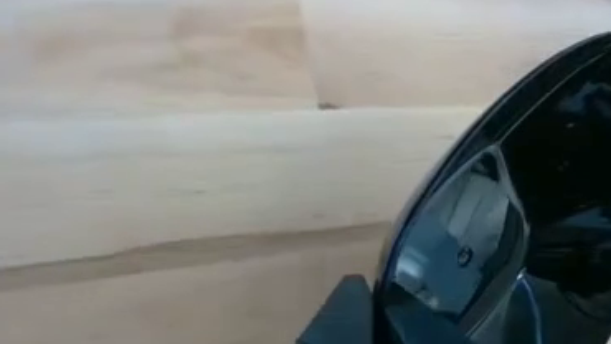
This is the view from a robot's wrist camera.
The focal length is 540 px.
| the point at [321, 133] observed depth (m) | 0.170 |
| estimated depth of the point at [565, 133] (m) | 0.116 |
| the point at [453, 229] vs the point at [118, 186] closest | point at [453, 229] |
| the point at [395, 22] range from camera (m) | 0.195 |
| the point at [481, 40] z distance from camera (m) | 0.206 |
